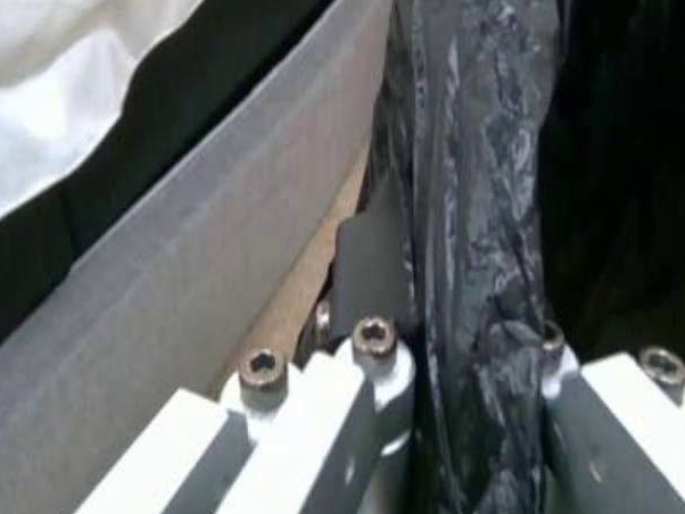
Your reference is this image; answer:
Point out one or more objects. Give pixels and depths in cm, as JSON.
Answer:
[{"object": "trash bin", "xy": [486, 173], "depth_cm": 9.7}]

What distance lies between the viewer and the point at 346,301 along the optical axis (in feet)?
0.342

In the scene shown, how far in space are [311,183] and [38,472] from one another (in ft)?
1.184

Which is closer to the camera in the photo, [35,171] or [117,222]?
[35,171]

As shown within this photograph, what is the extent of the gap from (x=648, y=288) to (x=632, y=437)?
153mm

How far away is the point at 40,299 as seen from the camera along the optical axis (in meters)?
0.370

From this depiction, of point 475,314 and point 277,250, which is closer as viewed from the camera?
point 475,314

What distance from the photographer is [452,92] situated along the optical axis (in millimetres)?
104

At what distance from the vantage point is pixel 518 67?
0.101m

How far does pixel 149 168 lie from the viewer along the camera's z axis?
441mm

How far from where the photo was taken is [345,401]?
8.4 cm

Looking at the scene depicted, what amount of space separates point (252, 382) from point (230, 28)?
0.446 metres

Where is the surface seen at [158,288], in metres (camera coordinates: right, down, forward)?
(-0.141, 0.017, 0.435)

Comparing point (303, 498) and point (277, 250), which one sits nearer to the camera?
point (303, 498)

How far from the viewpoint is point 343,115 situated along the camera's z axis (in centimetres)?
68.4

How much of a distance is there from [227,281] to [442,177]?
448 mm

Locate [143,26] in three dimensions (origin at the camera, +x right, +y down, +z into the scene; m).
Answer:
(-0.105, -0.092, 0.291)

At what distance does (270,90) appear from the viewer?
56.0cm
